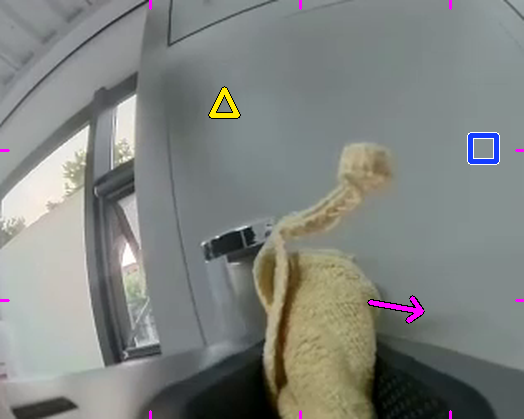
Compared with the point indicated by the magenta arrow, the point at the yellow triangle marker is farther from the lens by 0.067 m.
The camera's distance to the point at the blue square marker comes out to 0.100 m.
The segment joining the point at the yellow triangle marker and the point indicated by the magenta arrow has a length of 0.167 m.
